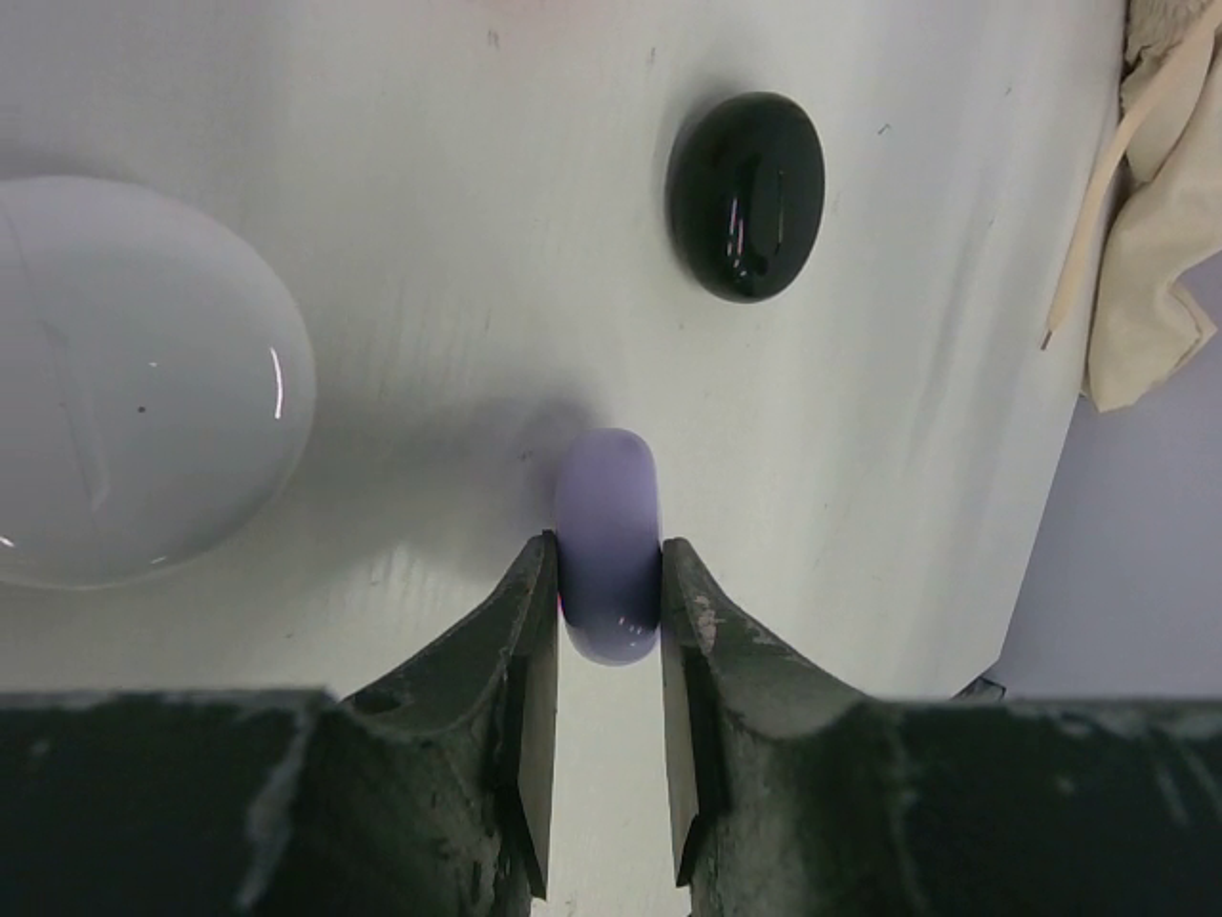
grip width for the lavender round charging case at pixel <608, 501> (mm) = 19
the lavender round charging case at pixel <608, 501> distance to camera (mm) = 137
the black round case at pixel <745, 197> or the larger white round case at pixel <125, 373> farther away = black round case
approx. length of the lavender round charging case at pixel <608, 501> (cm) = 4.6
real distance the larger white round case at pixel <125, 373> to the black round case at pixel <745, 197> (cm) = 12.9
